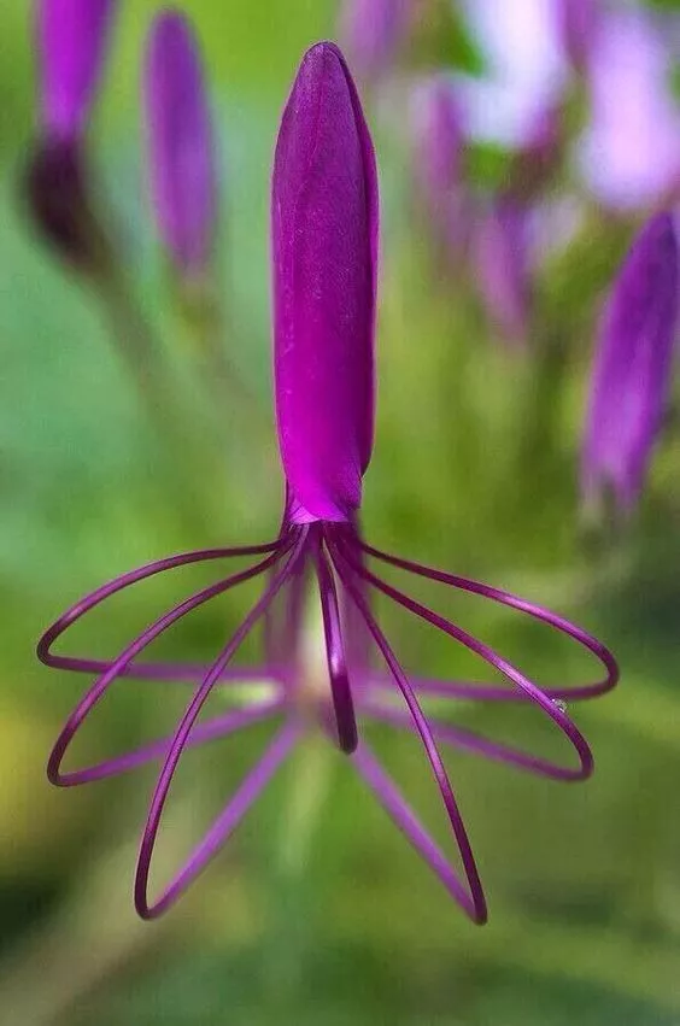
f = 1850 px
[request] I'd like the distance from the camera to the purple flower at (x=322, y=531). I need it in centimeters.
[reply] 8.7 cm
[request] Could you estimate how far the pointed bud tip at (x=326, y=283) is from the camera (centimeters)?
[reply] 8.0 cm
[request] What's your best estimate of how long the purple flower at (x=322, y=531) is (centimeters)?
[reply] 3.9 cm
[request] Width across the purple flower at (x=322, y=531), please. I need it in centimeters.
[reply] 2.5 cm
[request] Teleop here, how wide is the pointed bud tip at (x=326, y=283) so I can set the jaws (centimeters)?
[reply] 0.4 cm
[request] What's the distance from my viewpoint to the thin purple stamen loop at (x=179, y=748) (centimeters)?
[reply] 8.8 cm
